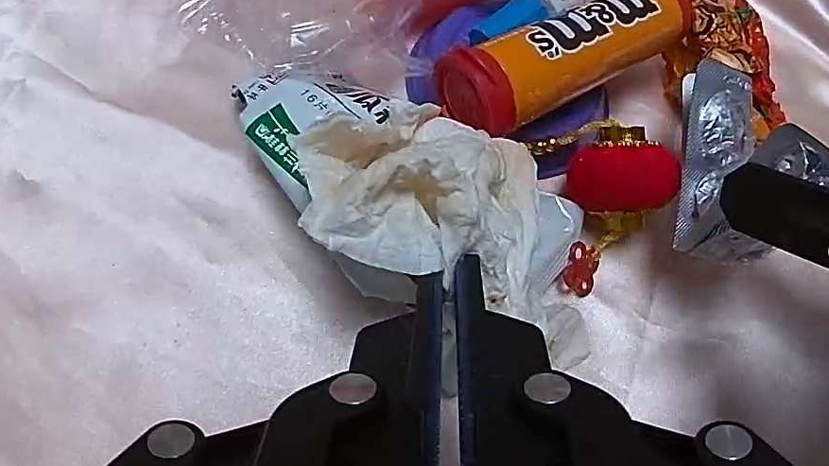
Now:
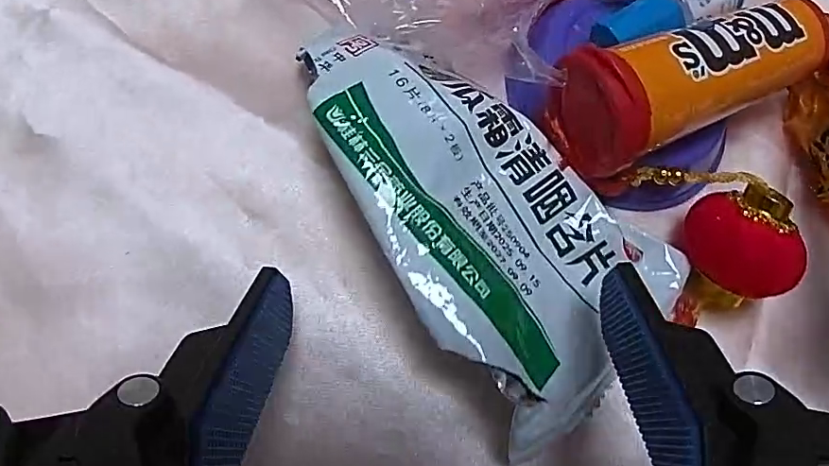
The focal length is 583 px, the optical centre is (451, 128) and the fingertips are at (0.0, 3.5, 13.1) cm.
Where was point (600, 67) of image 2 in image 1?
[467, 63]
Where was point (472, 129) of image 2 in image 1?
[371, 126]
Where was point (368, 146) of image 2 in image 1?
[289, 150]
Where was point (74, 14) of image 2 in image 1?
[45, 81]
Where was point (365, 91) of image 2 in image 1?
[283, 109]
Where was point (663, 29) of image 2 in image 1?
[524, 24]
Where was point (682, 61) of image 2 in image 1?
[537, 47]
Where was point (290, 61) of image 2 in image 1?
[227, 96]
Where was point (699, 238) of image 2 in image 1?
[579, 188]
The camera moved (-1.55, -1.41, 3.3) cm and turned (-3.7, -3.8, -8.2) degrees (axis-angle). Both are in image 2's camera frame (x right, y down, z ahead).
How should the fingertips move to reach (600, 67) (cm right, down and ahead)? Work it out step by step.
Match in image 1: (467, 63)
Lens distortion: small
With the camera's turn undone = (467, 63) rotated by (3.7, 3.8, 8.2) degrees = (518, 30)
Shift in x = 518 - 600 = -82 px
Pixels from centre = 518 - 451 = 67 px
Depth = (focal length · move right - pixels from centre · move ahead) / shift = (583 · (-1.55) - 67 · 3.3) / (-82) = (-903.65 - 221.1) / (-82) = -1124.75 / (-82) = 13.7 cm
Right of the camera = (x - centre x) · depth / focal length = (600 - 451) · 13.7 / 583 = 3.5 cm
Down from the camera = (y - centre y) · depth / focal length = (67 - 128) · 13.7 / 583 = -1.4 cm
From the fingertips = (right, down, depth) - fingertips = (3.5, -1.4, 13.7) - (0.0, 3.5, 13.1) = (3.5, -4.9, 0.6) cm
Between the fingers? no
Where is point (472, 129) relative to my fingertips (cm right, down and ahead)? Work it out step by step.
Match in image 1: (371, 126)
Lens distortion: small
With the camera's turn undone = (371, 126) rotated by (3.7, 3.8, 8.2) degrees = (414, 80)
Shift in x = 414 - 472 = -58 px
Pixels from centre = 414 - 451 = -37 px
Depth = (focal length · move right - pixels from centre · move ahead) / shift = (583 · (-1.55) - (-37) · 3.3) / (-58) = (-903.65 - (-122.1)) / (-58) = -781.55 / (-58) = 13.5 cm
Right of the camera = (x - centre x) · depth / focal length = (472 - 451) · 13.5 / 583 = 0.5 cm
Down from the camera = (y - centre y) · depth / focal length = (129 - 128) · 13.5 / 583 = 0.0 cm
From the fingertips = (right, down, depth) - fingertips = (0.5, 0.0, 13.5) - (0.0, 3.5, 13.1) = (0.5, -3.5, 0.4) cm
Between the fingers? no
